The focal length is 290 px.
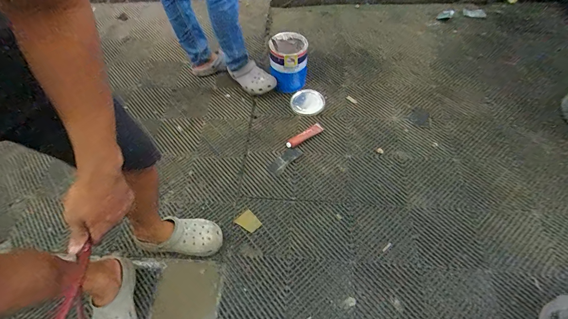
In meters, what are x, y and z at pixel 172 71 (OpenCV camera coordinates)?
(-0.560, -0.443, 1.442)

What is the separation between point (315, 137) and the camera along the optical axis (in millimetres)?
1180

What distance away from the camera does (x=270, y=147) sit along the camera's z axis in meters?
1.168

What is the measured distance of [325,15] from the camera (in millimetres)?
1440

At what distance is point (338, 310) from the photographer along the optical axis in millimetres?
841

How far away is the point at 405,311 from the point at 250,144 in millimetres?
788

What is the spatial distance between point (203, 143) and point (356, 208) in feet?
2.217

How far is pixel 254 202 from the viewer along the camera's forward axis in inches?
40.82

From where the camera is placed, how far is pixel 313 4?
4.921 ft

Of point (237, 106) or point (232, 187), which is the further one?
point (237, 106)

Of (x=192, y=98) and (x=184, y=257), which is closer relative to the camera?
(x=184, y=257)

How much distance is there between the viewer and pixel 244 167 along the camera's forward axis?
113.2 cm

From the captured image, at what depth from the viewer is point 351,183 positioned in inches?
41.86

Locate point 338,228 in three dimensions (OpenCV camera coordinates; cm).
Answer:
(18.3, 23.2, 97.0)

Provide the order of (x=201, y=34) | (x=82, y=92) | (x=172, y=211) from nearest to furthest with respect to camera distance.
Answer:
1. (x=82, y=92)
2. (x=172, y=211)
3. (x=201, y=34)

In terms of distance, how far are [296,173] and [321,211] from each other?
0.178 metres

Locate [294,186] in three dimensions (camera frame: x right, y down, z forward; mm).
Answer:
(38, 102, 1069)

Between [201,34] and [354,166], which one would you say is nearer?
[354,166]

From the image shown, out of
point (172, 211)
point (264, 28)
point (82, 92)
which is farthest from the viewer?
point (264, 28)

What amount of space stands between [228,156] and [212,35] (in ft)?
2.000

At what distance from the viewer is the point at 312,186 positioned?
1.066 m

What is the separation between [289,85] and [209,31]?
0.458 meters

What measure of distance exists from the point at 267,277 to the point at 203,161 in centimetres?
53.1
